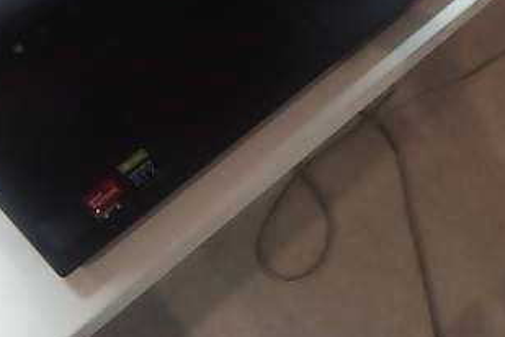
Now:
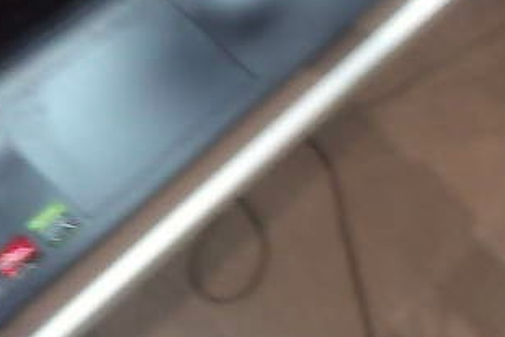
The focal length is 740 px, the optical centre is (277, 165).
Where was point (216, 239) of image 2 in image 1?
[282, 219]
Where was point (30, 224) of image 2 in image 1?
[119, 166]
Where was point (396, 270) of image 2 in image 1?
[463, 257]
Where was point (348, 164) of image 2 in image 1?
[416, 149]
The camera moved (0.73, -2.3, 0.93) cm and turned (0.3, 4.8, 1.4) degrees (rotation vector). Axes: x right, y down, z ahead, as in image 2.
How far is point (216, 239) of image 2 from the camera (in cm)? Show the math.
In image 1: (282, 219)
Lens distortion: small
Corrected for the turn = (282, 219) rotated by (-0.3, -4.8, -1.4) degrees = (221, 224)
Shift in y = 224 - 239 = -15 px
Pixels from centre = 224 - 165 = 59 px
Depth = (focal length * move down - pixels from centre * move ahead) / shift = (740 * (-2.3) - 59 * 0.93) / (-15) = (-1702 - 54.87) / (-15) = -1756.87 / (-15) = 117.1 cm
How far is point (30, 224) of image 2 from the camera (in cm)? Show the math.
In image 1: (119, 166)
Lens distortion: small
Corrected for the turn = (119, 166) rotated by (-0.3, -4.8, -1.4) degrees = (53, 175)
Shift in y = 175 - 224 = -49 px
Pixels from centre = 175 - 165 = 10 px
Depth = (focal length * move down - pixels from centre * move ahead) / shift = (740 * (-2.3) - 10 * 0.93) / (-49) = (-1702 - 9.3) / (-49) = -1711.3 / (-49) = 34.9 cm
